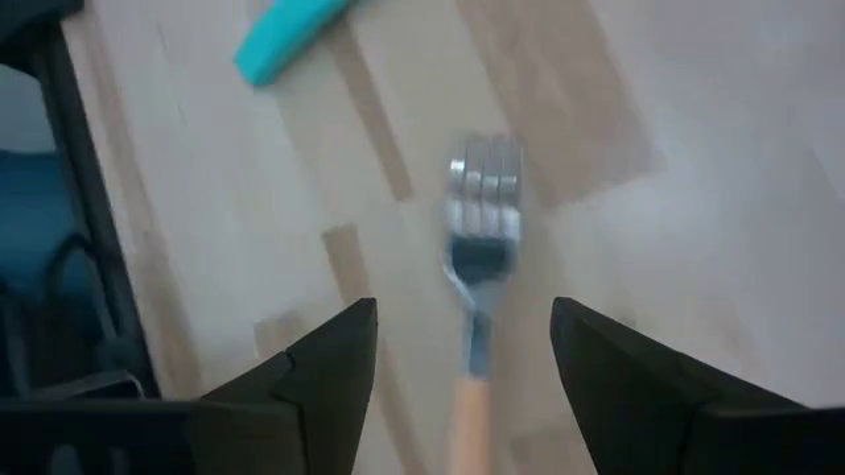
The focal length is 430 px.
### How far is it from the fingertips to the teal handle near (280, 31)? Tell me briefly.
14.5 cm from the fingertips.

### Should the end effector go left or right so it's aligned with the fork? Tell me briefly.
Easy: right.

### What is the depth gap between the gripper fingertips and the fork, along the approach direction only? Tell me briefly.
About 7.0 cm.

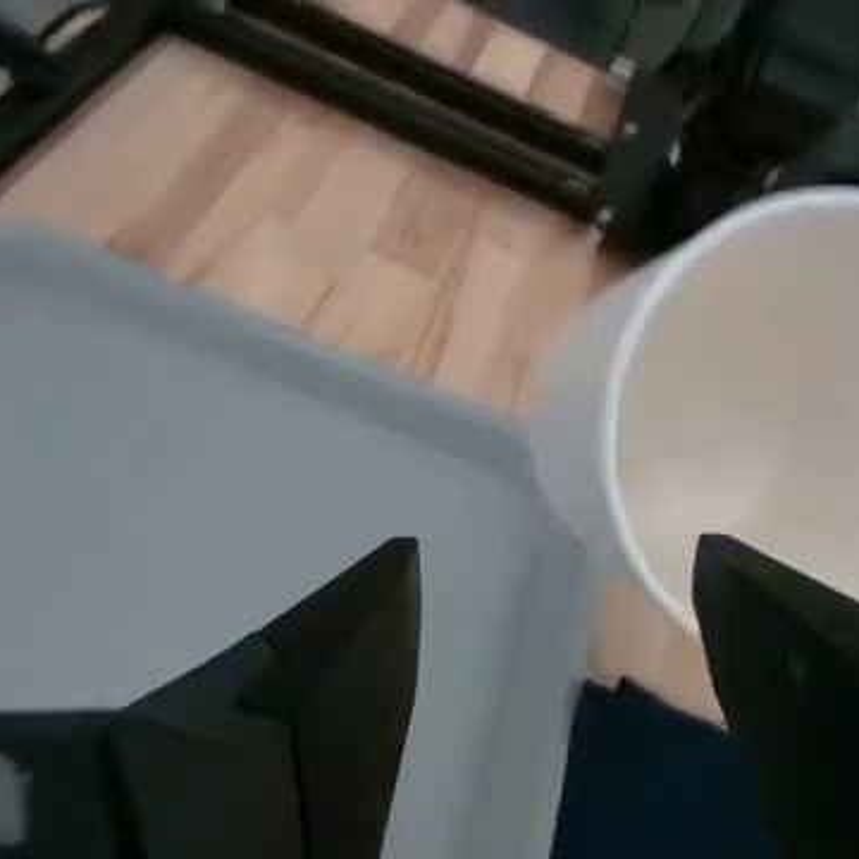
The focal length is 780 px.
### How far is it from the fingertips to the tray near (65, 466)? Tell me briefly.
27.8 cm from the fingertips.

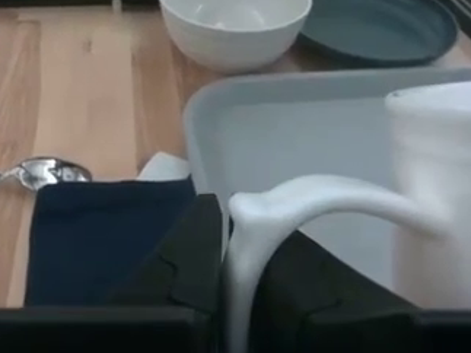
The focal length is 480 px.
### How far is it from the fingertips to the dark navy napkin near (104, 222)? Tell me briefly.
23.7 cm from the fingertips.

